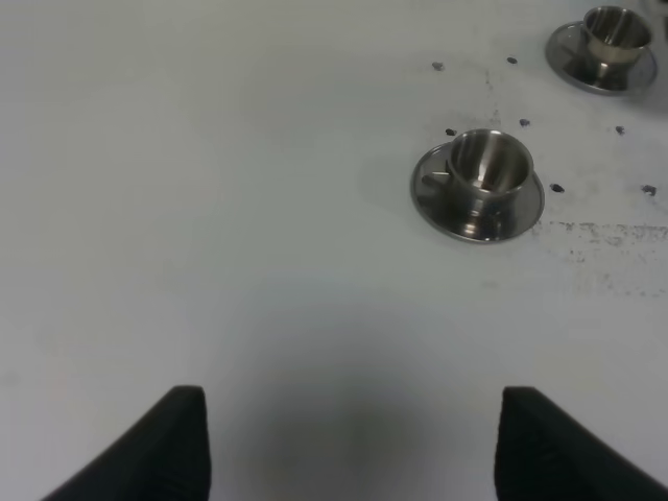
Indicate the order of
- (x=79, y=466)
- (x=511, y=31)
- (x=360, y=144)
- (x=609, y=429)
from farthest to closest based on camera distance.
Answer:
(x=511, y=31) > (x=360, y=144) > (x=609, y=429) > (x=79, y=466)

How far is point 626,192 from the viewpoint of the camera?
18.40 inches

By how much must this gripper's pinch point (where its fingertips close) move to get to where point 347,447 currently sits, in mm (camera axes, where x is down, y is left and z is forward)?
(78, -1, 232)

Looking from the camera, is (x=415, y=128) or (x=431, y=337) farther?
(x=415, y=128)

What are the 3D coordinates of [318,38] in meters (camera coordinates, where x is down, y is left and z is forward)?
(-0.187, 0.018, 0.549)

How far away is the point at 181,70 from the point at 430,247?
25.5 centimetres

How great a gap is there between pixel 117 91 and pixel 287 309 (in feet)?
0.780

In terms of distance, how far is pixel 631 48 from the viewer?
50.4 cm

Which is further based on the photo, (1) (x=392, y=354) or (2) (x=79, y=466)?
(1) (x=392, y=354)

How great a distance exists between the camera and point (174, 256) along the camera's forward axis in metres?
0.420

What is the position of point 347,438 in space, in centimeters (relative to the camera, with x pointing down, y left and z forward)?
(10.4, -0.4, 35.8)

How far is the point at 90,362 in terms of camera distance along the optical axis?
14.83 inches

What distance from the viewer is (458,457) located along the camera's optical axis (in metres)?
0.355

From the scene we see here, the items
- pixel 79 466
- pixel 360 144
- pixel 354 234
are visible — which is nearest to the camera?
pixel 79 466

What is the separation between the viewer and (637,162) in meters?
0.485

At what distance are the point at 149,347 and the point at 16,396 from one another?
76 millimetres

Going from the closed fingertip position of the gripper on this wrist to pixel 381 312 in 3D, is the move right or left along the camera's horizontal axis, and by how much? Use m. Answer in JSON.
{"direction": "right", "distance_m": 0.023}

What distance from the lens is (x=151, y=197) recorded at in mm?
446

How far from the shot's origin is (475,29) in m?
0.565

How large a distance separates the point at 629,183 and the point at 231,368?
1.045 feet

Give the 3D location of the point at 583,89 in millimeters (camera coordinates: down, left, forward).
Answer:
(-136, -201, 527)

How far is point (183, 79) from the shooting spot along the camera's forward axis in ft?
1.681

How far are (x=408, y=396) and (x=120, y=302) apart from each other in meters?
0.188

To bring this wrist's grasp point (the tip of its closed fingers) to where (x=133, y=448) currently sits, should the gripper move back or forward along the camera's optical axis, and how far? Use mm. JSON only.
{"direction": "back", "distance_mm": 30}

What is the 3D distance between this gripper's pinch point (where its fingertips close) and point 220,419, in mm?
256

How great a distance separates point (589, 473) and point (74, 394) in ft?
1.107

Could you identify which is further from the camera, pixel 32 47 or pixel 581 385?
pixel 32 47
